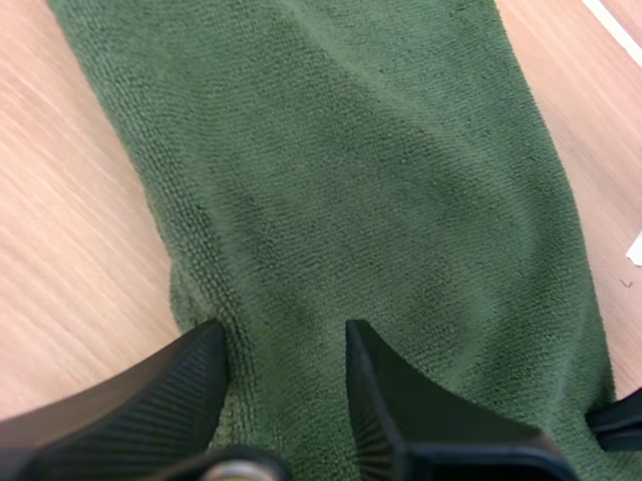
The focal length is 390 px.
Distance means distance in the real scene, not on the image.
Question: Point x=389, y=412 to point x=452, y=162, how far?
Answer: around 12 cm

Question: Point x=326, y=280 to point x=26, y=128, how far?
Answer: around 12 cm

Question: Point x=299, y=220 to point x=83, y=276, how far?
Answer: around 8 cm

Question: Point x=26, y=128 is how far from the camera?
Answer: around 14 cm

